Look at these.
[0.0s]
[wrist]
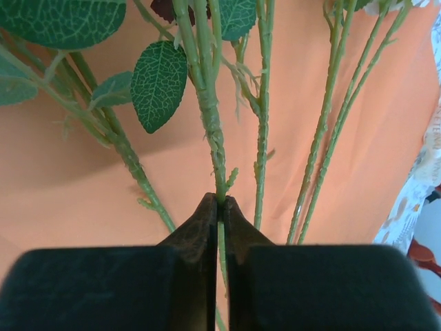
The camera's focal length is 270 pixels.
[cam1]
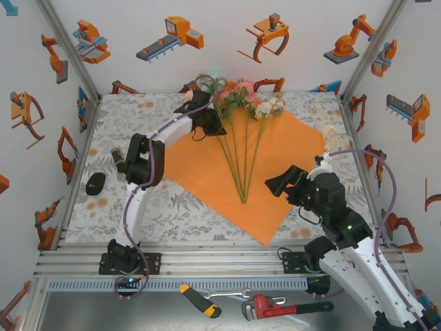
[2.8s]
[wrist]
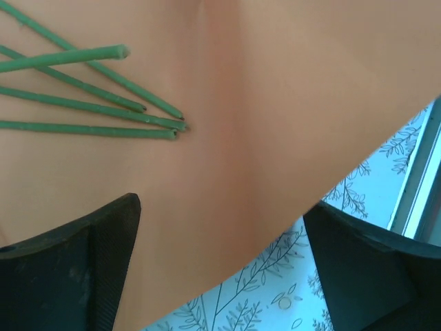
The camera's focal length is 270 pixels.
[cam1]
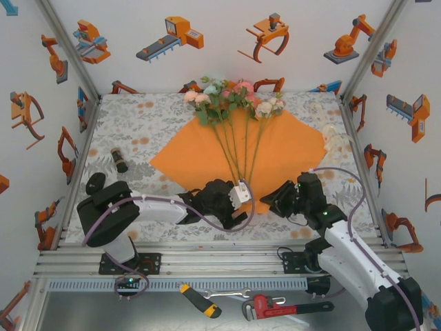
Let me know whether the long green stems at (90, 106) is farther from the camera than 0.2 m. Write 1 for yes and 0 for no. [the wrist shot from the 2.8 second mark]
0

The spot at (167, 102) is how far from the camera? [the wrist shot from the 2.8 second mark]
0.165 m

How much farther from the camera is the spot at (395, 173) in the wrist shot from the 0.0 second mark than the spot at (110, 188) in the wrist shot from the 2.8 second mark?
0.229 m

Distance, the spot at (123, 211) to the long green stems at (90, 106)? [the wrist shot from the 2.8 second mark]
0.075 m

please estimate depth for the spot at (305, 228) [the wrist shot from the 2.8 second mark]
0.142 m

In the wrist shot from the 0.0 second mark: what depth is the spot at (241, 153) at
0.194 m

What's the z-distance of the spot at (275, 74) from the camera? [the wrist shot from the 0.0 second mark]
0.187 m

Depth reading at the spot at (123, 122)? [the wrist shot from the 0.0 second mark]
0.137 m

